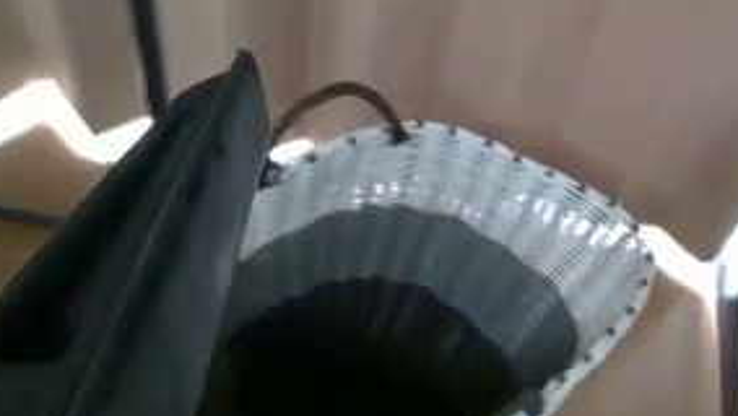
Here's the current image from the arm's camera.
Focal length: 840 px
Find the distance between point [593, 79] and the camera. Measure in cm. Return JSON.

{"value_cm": 104.7}

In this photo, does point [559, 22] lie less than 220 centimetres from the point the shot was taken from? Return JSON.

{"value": true}

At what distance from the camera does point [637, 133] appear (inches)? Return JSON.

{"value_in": 43.8}

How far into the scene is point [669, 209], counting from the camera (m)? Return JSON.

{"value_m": 1.239}

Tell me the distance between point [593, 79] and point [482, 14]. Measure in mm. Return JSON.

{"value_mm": 173}

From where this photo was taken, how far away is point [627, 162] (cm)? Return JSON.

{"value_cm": 116.6}

